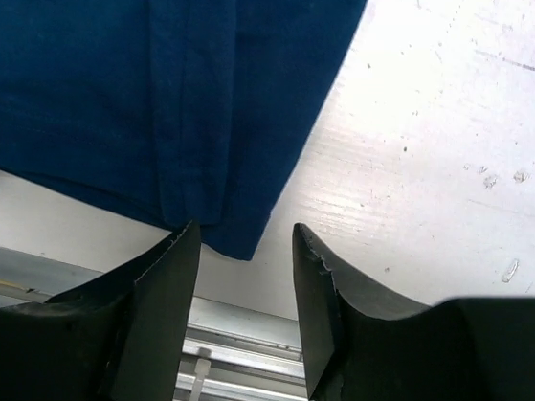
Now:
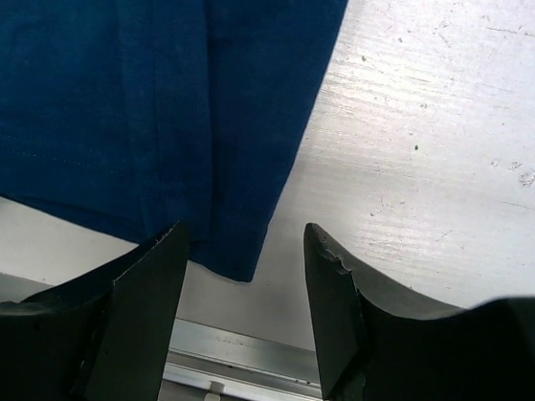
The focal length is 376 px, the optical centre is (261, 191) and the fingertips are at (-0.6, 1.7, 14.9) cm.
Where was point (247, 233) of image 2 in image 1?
[252, 217]
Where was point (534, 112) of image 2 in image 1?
[501, 126]
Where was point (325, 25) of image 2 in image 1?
[341, 33]
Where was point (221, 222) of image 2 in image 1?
[232, 207]
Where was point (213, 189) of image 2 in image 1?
[227, 176]
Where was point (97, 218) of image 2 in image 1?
[105, 197]
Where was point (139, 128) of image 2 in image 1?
[164, 116]
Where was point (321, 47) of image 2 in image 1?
[335, 53]
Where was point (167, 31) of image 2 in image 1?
[200, 25]
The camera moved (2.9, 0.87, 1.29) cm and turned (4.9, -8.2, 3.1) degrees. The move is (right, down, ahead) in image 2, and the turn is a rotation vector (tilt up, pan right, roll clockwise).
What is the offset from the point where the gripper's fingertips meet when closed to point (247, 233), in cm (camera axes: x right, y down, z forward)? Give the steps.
In image 1: (252, 217)
Lens distortion: small
With the camera's turn undone = (252, 217) rotated by (-4.9, 8.2, -3.1) degrees = (309, 249)
Disparity in x = 309 - 247 = 62 px
Pixels from centre = 309 - 261 = 48 px
Depth = (focal length * move right - pixels from centre * move ahead) / disparity = (376 * 2.9 - 48 * 1.29) / 62 = (1090.4 - 61.92) / 62 = 1028.48 / 62 = 16.6 cm
Right of the camera = (x - centre x) * depth / focal length = (247 - 261) * 16.6 / 376 = -0.6 cm
Down from the camera = (y - centre y) * depth / focal length = (233 - 191) * 16.6 / 376 = 1.9 cm
From the fingertips = (right, down, depth) - fingertips = (-0.6, 1.9, 16.6) - (-0.6, 1.7, 14.9) = (0.0, 0.2, 1.7) cm
If I closed now, would that point be between the fingertips? maybe
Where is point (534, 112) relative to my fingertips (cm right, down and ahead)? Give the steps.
In image 1: (501, 126)
Lens distortion: small
With the camera's turn undone = (501, 126) rotated by (-4.9, 8.2, -3.1) degrees = (577, 138)
Disparity in x = 577 - 534 = 43 px
Pixels from centre = 577 - 261 = 316 px
Depth = (focal length * move right - pixels from centre * move ahead) / disparity = (376 * 2.9 - 316 * 1.29) / 43 = (1090.4 - 407.64) / 43 = 682.76 / 43 = 15.9 cm
Right of the camera ≈ 11.7 cm
Down from the camera ≈ -3.4 cm
From the fingertips = (right, down, depth) - fingertips = (11.7, -3.4, 15.9) - (-0.6, 1.7, 14.9) = (12.3, -5.1, 1.0) cm
If I closed now, would that point be between the fingertips? no
